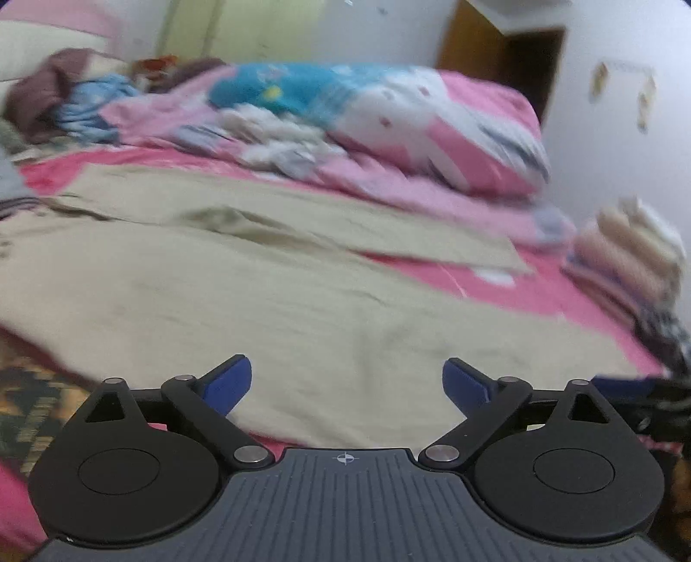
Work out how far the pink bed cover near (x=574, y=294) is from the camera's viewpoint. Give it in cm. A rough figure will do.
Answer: Roughly 56 cm from the viewpoint.
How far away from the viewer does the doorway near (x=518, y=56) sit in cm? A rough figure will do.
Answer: 188 cm or so.
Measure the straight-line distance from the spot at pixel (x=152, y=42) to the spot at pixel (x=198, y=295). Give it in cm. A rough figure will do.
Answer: Close to 209 cm.
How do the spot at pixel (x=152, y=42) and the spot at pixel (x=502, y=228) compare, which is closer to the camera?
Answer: The spot at pixel (x=502, y=228), it seems.
